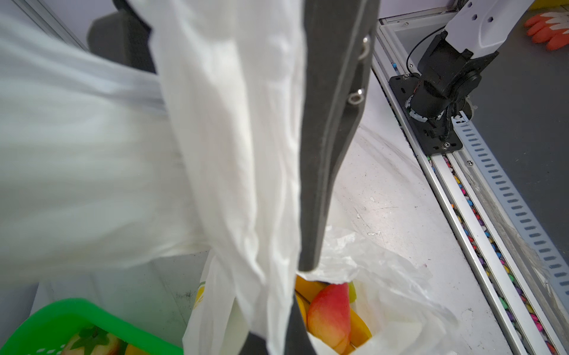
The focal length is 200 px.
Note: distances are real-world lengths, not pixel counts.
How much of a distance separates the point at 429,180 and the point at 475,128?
0.520ft

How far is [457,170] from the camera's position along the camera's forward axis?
14.99 inches

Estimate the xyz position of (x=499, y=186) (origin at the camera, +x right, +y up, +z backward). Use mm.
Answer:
(400, -19, -363)

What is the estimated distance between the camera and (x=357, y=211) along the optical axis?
358 millimetres

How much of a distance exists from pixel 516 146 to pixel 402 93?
23.0cm

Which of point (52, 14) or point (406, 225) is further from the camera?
point (52, 14)

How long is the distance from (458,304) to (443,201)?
0.498 feet

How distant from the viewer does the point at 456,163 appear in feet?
1.267

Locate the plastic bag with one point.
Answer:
(230, 154)

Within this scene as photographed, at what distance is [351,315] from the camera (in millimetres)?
244

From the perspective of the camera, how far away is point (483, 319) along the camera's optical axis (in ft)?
0.947

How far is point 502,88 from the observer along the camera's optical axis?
17.59 inches

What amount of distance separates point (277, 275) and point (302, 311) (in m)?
0.224

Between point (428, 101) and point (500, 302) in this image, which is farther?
point (428, 101)

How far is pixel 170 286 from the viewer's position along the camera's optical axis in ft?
1.071

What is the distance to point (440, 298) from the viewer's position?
30.0cm

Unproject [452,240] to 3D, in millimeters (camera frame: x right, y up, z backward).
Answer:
(288, -102, -332)

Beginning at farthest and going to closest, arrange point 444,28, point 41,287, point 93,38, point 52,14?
point 52,14 → point 41,287 → point 444,28 → point 93,38
